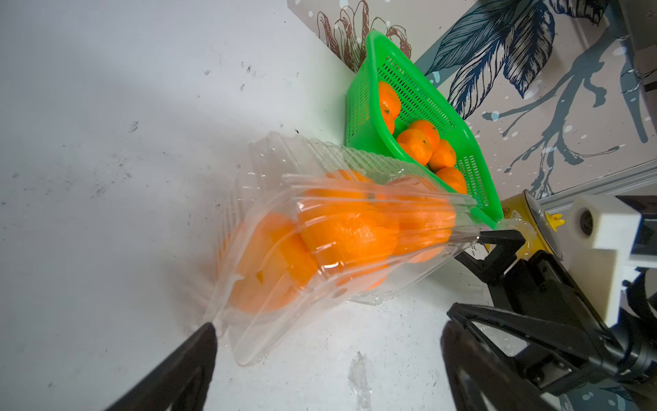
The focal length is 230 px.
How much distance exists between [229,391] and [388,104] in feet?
1.409

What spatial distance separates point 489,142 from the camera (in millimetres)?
650

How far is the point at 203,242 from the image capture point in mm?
197

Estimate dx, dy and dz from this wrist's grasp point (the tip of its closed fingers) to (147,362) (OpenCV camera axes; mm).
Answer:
(-118, 49, 55)

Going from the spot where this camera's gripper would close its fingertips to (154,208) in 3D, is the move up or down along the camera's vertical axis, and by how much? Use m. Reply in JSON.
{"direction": "up", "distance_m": 0.045}

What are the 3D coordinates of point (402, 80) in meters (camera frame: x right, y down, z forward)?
(0.153, -0.226, 0.463)

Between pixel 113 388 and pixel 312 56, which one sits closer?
pixel 113 388

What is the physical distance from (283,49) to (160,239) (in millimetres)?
329

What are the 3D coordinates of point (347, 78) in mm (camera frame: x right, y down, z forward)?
(42, -236, 474)

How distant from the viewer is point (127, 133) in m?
0.192

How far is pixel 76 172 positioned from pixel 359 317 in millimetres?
282

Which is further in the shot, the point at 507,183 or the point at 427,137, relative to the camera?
the point at 507,183

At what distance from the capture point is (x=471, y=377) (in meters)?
0.077

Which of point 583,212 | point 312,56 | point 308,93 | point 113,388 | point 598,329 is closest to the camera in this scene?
point 113,388

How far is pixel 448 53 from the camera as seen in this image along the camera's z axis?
498 mm

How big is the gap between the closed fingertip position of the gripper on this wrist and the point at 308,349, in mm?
149

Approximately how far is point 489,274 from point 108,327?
34.7 cm

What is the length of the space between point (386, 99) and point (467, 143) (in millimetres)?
269

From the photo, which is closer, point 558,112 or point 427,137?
point 427,137

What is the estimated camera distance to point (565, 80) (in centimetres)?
50.6

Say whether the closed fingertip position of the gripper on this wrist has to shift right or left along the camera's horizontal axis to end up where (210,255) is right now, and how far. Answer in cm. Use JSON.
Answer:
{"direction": "left", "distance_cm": 9.9}

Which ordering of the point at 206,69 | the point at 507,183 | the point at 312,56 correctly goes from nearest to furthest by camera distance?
the point at 206,69, the point at 312,56, the point at 507,183

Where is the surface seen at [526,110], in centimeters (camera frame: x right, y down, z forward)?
(49.3, -20.8, 56.7)

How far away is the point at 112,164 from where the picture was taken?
0.178 m

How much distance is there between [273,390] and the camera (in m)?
0.189

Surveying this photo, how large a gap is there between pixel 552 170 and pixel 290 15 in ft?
2.680

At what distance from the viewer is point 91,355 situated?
0.138m
